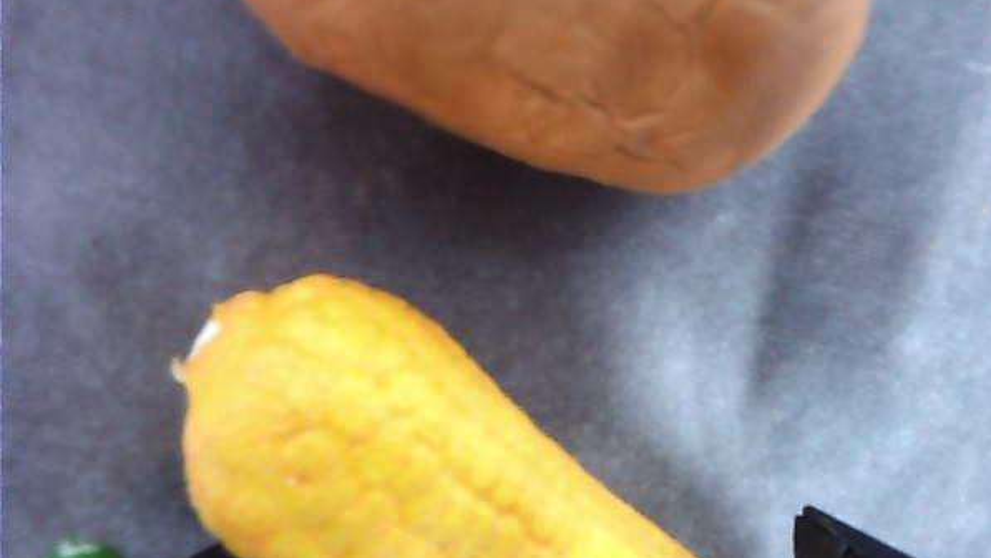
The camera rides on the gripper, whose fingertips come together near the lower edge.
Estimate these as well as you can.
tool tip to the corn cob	1.0 in
